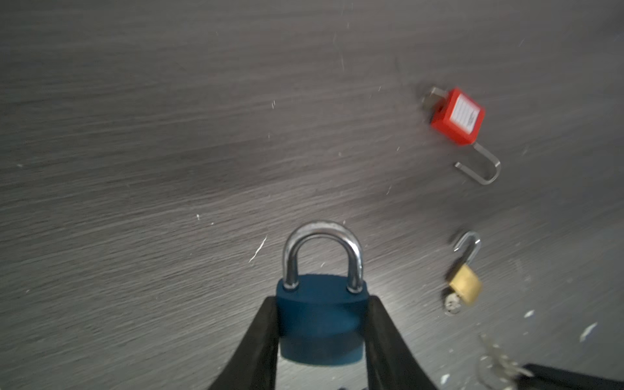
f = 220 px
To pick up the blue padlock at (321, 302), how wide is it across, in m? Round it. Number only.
0.04
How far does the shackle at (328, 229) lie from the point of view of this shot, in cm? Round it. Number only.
8
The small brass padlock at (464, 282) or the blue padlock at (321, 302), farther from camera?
small brass padlock
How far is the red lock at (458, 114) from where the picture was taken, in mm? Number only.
231
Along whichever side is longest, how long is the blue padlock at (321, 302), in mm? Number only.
55
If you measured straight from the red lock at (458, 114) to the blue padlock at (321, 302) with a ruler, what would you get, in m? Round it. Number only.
0.24
